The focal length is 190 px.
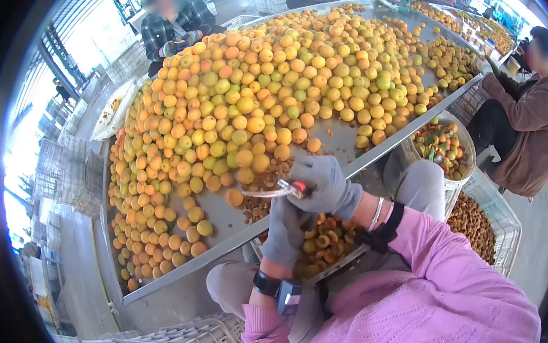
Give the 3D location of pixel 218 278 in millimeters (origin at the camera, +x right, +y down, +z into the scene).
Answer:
(-120, 216, 344)

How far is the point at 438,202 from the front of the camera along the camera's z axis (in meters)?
0.330

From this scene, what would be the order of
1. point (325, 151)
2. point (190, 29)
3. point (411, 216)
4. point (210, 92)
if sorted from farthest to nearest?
point (190, 29) > point (210, 92) > point (325, 151) > point (411, 216)

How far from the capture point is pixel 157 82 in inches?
18.41

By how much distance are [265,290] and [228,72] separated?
540 millimetres

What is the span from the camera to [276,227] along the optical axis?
30.2 centimetres

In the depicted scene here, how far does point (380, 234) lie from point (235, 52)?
58.8 centimetres

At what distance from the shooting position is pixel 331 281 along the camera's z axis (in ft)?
1.594

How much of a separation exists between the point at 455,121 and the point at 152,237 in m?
1.149

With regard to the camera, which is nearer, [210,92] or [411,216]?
[411,216]

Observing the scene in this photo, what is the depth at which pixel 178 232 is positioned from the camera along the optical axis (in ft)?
1.693

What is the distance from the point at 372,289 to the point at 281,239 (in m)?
0.235

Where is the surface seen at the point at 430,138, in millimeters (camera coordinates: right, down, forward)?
(544, -124, 509)

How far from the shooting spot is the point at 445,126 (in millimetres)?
528

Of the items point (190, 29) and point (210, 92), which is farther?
point (190, 29)

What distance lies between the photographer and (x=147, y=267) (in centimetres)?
42.9

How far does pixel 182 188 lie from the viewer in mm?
505

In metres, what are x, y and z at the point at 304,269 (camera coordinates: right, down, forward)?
(0.089, 0.307, 0.546)

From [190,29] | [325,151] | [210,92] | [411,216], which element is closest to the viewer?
[411,216]

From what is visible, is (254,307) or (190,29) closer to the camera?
(254,307)

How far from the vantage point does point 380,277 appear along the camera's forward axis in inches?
13.15

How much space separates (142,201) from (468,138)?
1166mm

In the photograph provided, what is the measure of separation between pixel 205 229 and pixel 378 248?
1.289 feet
